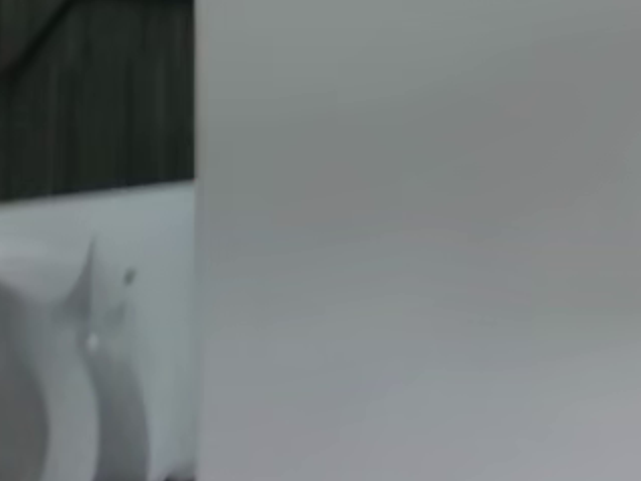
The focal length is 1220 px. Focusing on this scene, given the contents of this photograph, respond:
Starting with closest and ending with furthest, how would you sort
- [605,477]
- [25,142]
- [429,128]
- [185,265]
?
[605,477] < [429,128] < [185,265] < [25,142]

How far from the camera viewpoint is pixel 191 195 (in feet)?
3.15

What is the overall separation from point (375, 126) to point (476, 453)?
0.333ft

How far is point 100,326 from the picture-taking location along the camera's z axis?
94.0 centimetres

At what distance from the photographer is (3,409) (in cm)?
80.2

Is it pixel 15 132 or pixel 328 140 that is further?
pixel 15 132

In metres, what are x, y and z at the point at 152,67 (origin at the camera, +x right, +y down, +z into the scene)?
(-0.189, -0.196, 1.398)

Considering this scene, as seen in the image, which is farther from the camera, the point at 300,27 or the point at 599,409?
the point at 300,27

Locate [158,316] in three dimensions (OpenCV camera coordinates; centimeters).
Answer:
(-12.0, 5.6, 93.5)

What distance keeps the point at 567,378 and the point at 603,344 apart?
0.045 ft

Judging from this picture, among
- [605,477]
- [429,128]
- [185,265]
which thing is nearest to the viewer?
[605,477]

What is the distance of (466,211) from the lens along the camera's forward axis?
1.149 feet

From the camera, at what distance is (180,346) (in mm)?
924

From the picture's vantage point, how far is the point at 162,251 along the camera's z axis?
950 millimetres

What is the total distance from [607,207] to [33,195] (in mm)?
1114

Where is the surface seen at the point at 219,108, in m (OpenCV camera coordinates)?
(-0.031, -0.041, 0.381)

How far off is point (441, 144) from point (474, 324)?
5.5cm

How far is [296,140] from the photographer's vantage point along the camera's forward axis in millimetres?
371

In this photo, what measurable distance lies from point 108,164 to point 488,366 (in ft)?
3.55

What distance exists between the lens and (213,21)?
1.282 feet

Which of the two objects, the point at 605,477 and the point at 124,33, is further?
the point at 124,33

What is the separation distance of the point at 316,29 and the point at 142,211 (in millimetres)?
604

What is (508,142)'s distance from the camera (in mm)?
353
